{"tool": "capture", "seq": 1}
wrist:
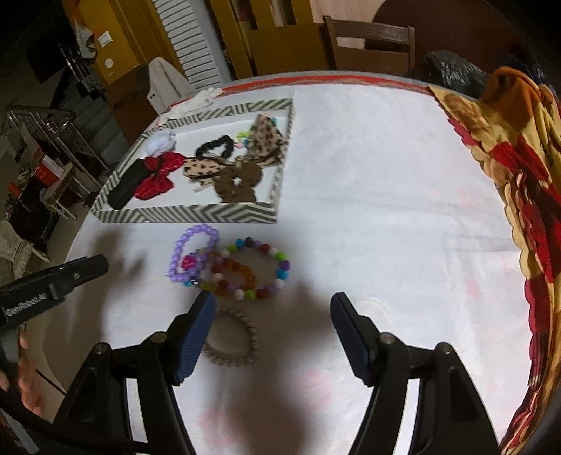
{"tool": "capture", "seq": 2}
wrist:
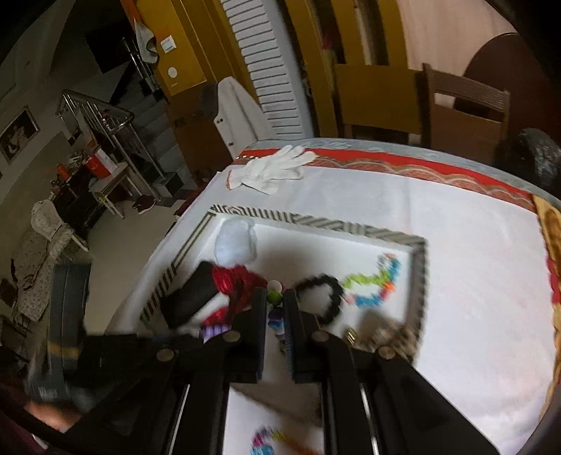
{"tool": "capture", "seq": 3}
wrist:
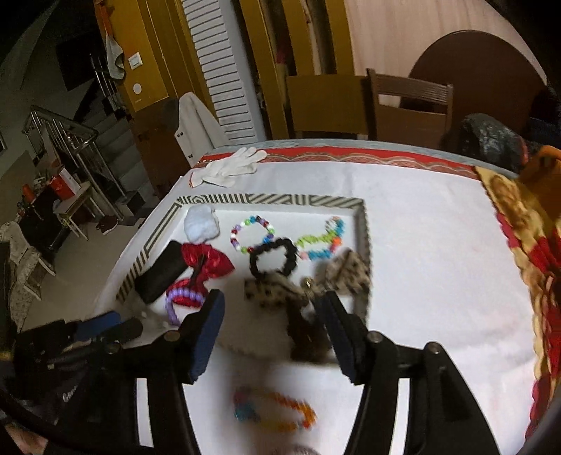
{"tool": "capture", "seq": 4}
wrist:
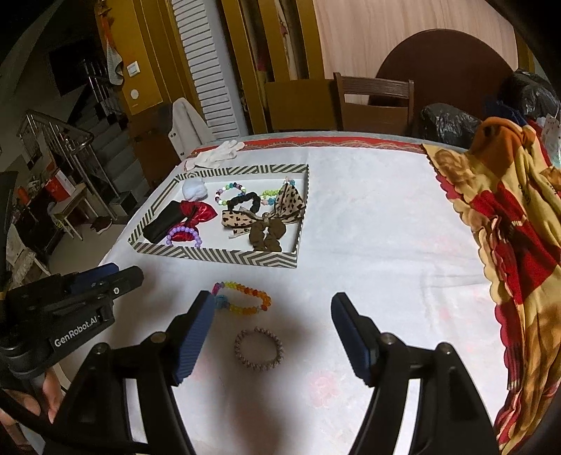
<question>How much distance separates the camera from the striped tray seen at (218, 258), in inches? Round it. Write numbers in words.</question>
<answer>Thirteen inches.</answer>
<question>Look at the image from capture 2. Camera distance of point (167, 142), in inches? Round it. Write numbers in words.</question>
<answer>Eighty-seven inches.</answer>
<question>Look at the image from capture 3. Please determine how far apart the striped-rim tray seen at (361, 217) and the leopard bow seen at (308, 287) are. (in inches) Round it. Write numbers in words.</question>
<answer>Five inches.</answer>
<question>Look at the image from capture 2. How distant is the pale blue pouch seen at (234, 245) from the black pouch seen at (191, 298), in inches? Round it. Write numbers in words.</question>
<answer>Four inches.</answer>
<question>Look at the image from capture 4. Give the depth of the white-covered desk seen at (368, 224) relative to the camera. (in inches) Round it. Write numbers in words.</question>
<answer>Thirteen inches.</answer>
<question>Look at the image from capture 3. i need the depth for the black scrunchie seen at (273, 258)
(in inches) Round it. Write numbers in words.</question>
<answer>Eleven inches.</answer>
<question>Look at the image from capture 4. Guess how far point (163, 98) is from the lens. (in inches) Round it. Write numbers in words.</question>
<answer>Thirty-six inches.</answer>
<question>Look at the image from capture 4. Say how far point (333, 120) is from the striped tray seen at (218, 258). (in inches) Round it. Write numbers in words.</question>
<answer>Thirty-seven inches.</answer>
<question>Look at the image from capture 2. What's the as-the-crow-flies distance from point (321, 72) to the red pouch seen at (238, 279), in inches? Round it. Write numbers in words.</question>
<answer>Thirty-five inches.</answer>
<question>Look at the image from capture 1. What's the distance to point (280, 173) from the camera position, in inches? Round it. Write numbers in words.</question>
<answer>Eight inches.</answer>
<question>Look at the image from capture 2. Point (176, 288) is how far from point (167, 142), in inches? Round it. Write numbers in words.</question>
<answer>One hundred inches.</answer>
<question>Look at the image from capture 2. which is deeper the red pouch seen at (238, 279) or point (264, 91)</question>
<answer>Point (264, 91).</answer>
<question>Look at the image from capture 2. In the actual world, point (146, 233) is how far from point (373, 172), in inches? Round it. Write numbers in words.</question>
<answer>Seventy-nine inches.</answer>
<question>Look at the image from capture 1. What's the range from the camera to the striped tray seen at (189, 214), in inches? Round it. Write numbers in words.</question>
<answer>Nine inches.</answer>
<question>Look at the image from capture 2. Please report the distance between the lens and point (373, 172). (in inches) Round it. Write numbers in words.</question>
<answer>Fourteen inches.</answer>
